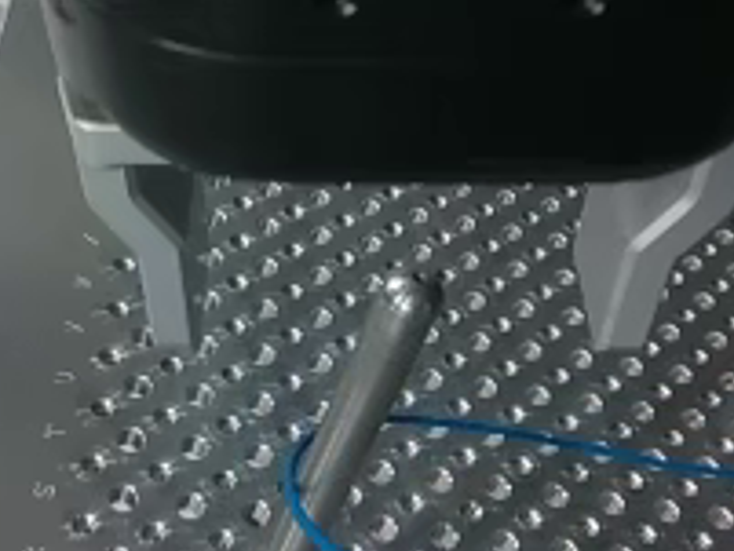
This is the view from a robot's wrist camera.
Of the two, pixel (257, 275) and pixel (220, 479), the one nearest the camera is pixel (220, 479).
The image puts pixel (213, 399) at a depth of 359mm.
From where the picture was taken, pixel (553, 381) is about 405mm away.
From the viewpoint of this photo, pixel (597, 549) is 363mm away.
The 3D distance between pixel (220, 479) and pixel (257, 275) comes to 84mm.
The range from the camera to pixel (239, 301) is 387mm.
